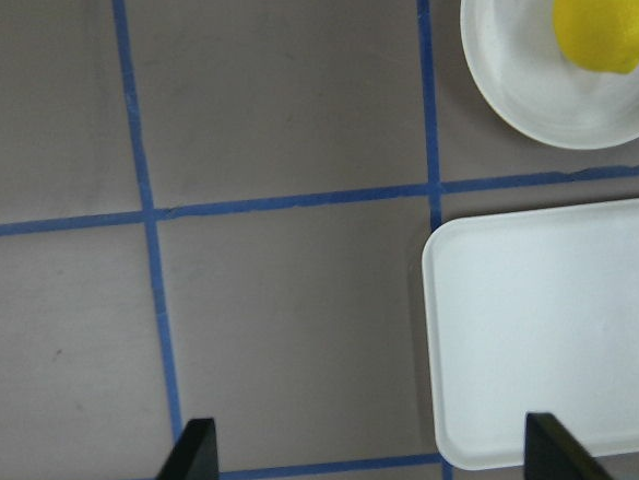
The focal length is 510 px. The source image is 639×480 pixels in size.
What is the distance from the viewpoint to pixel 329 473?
46.0cm

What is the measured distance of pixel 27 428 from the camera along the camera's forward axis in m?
0.457

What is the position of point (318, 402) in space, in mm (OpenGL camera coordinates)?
(-1, -145, -450)

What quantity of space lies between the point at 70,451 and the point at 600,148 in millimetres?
517

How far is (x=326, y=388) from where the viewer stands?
448mm

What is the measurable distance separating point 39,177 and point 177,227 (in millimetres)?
119

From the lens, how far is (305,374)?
1.465ft

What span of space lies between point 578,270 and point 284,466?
1.019 ft

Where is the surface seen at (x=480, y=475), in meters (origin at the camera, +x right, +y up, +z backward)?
(0.146, -0.214, -0.458)

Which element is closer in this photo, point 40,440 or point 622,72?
point 622,72

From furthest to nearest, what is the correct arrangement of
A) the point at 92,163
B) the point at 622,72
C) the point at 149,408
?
the point at 149,408, the point at 92,163, the point at 622,72

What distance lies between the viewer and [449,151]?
0.416m

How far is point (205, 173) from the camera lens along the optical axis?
42.1 centimetres

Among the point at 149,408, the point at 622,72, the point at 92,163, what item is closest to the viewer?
the point at 622,72

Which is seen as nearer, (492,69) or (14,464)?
(492,69)

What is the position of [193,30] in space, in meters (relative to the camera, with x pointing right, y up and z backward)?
(-0.099, 0.165, -0.404)

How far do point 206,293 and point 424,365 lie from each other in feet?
0.653

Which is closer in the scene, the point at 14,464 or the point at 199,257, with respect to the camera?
the point at 199,257

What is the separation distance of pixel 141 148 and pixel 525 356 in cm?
37.1

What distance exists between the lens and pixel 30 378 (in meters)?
0.450

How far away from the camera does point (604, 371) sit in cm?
44.0

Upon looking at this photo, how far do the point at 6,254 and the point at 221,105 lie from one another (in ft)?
0.730

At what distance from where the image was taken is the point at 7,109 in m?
0.416
